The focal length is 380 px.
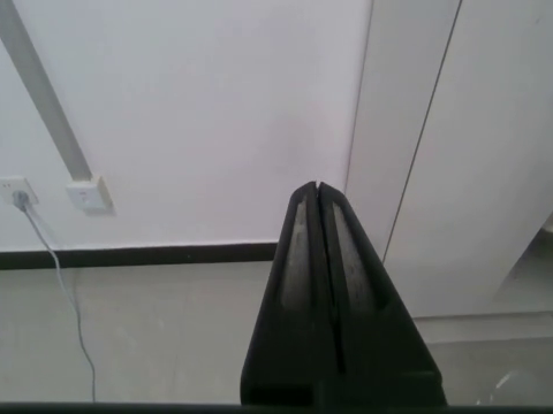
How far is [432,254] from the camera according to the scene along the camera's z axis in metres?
0.55

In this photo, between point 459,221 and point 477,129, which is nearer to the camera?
point 477,129

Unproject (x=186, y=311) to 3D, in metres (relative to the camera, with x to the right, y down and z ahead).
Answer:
(-0.200, 0.228, 0.821)

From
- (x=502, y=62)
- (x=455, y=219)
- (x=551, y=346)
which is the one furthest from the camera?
(x=551, y=346)

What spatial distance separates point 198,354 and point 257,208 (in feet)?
1.06

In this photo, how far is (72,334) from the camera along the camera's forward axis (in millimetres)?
789

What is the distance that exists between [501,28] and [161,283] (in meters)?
0.78

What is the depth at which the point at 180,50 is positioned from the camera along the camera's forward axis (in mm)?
569

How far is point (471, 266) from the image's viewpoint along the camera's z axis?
1.922ft

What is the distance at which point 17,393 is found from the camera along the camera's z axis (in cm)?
71.3

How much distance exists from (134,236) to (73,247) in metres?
0.15

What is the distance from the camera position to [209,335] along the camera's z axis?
0.79 meters

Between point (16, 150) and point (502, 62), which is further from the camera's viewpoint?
point (16, 150)

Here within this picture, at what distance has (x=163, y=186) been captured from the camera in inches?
29.16

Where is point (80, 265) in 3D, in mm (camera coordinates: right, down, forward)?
(-455, 134, 867)

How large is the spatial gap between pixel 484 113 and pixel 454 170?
76mm

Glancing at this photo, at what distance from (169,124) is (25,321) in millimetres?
549

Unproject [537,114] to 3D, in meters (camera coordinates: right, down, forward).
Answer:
(0.278, -0.099, 0.388)

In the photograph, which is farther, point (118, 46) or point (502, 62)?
point (118, 46)

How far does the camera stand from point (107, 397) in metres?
0.69

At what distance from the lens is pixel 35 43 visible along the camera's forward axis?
0.55m

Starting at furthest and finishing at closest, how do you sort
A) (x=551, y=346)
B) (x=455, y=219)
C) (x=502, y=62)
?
(x=551, y=346) → (x=455, y=219) → (x=502, y=62)

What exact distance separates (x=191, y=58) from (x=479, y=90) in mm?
411
